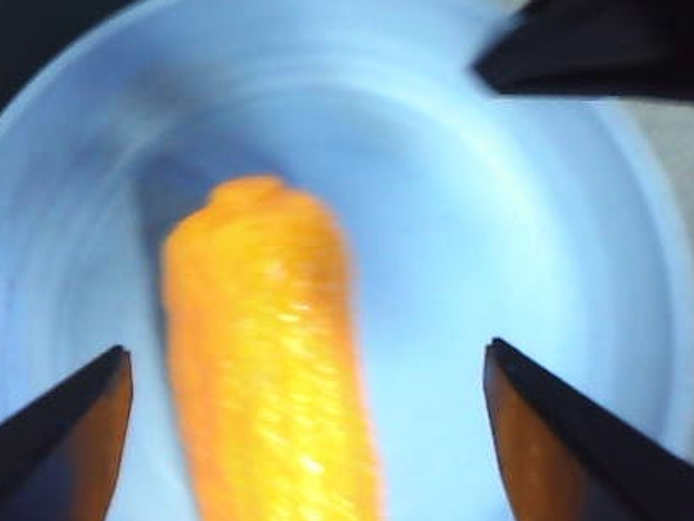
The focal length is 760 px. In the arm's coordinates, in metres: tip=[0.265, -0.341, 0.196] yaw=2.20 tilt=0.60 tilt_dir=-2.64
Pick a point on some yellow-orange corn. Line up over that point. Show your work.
Yellow-orange corn: pixel (307, 435)
Going straight down, the gripper lands at: (275, 364)
Gap right in the picture ≈ 0.006 m
Gap up in the picture ≈ -0.019 m
Picture right, in the arm's axes = (cos(yaw), sin(yaw)) = (cos(2.20), sin(2.20)) = (-0.589, 0.808)
Picture up, in the arm's axes = (-sin(yaw), cos(yaw)) = (-0.808, -0.589)
Move = gap right × picture right + gap up × picture up = 0.006 × (-0.589, 0.808) + (-0.019) × (-0.808, -0.589) = (0.012, 0.016) m
New position = tip + move = (0.265, -0.341) + (0.012, 0.016) = (0.277, -0.325) m
Distance to move = √(0.012² + 0.016²) = 0.02000 m
Lined up to begin with (within 0.02 m)? 0.02000 ≥ 0.02, so no
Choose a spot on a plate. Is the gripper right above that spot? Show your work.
Plate: pixel (512, 220)
Going straight down, the gripper lands at: (275, 364)
Gap right in the picture ≈ 0.089 m
Gap up in the picture ≈ 0.053 m
Picture right, in the arm's axes = (cos(yaw), sin(yaw)) = (cos(2.20), sin(2.20)) = (-0.589, 0.808)
Picture up, in the arm's axes = (-sin(yaw), cos(yaw)) = (-0.808, -0.589)
Move = gap right × picture right + gap up × picture up = 0.089 × (-0.589, 0.808) + 0.053 × (-0.808, -0.589) = (-0.095, 0.041) m
New position = tip + move = (0.265, -0.341) + (-0.095, 0.041) = (0.170, -0.300) m
Distance to move = √((-0.095)² + 0.041²) = 0.103 m
Lined up (within 0.02 m)? 0.103 ≥ 0.02, so no
